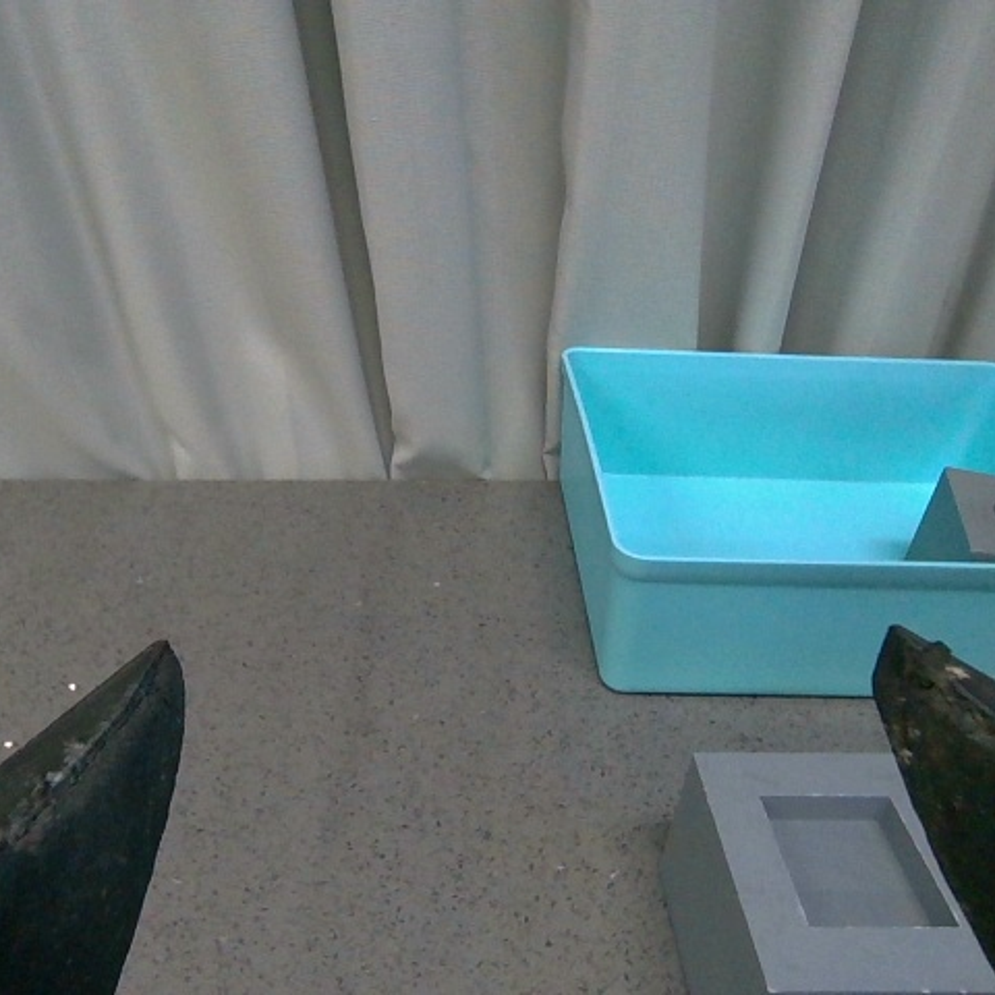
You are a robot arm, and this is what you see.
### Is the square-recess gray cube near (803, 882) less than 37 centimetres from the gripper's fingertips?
yes

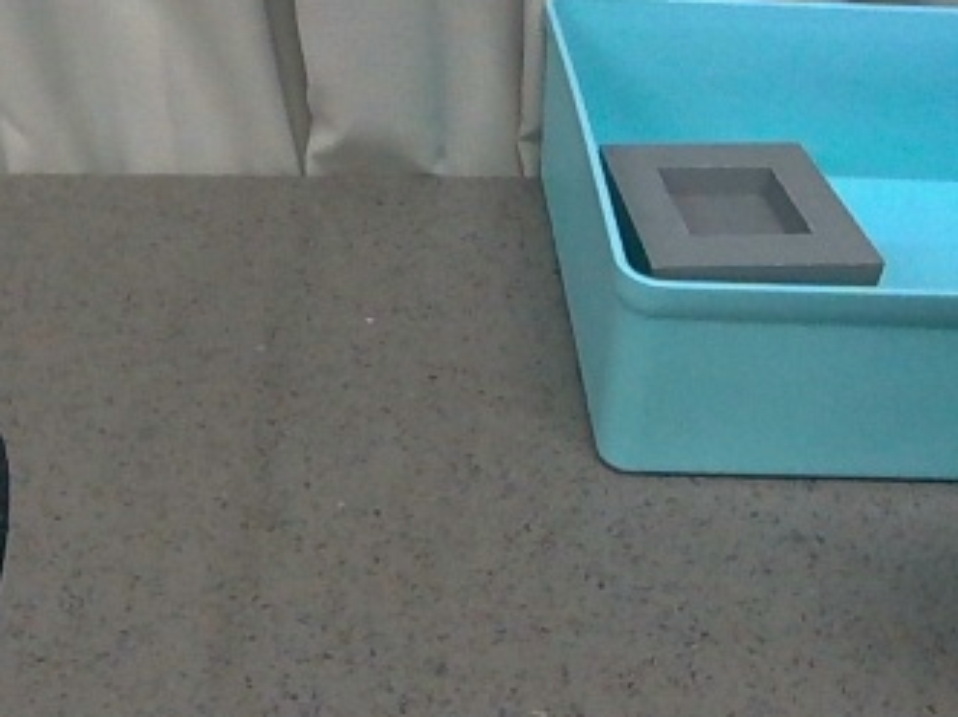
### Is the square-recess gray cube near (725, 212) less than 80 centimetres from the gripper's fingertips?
yes

